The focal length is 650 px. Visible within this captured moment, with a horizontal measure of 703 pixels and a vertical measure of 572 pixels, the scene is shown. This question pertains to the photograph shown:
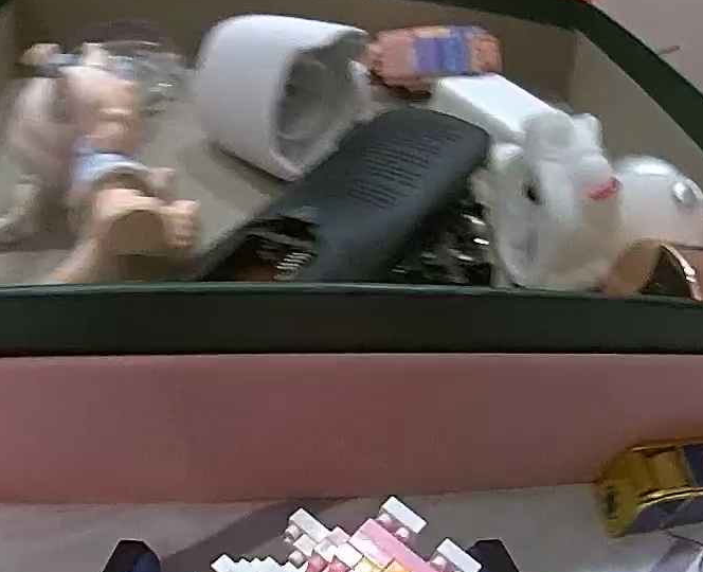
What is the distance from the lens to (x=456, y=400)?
120 millimetres

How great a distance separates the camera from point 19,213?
0.177 metres

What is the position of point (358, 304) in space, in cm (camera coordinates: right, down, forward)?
(0.1, 0.3, 10.3)

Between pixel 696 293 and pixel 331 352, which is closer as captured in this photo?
pixel 331 352

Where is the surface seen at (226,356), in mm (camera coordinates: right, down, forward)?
(-20, 11, 104)

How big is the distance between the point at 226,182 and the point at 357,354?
125 mm

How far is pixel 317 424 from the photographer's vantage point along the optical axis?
0.386 feet

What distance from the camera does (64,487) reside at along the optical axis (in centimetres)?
12.0

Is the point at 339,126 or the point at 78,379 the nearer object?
the point at 78,379

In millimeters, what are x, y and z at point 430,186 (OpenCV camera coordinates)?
(23, -29, 191)

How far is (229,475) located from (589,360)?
74mm

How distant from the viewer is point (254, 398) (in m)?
0.111

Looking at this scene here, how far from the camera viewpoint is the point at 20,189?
0.177 metres

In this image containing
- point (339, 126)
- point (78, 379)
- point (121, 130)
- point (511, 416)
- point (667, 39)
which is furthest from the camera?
point (667, 39)

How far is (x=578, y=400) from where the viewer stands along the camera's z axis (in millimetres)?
126

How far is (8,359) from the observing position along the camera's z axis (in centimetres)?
9.7

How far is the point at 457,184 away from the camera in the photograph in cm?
19.8

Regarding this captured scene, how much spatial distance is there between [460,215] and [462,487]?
0.087 meters

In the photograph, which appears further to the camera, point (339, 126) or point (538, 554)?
point (339, 126)

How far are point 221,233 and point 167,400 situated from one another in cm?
9.5

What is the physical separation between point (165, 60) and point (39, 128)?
0.122 m

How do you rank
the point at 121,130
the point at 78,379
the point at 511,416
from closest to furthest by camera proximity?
the point at 78,379
the point at 511,416
the point at 121,130

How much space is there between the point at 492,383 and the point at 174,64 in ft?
0.755
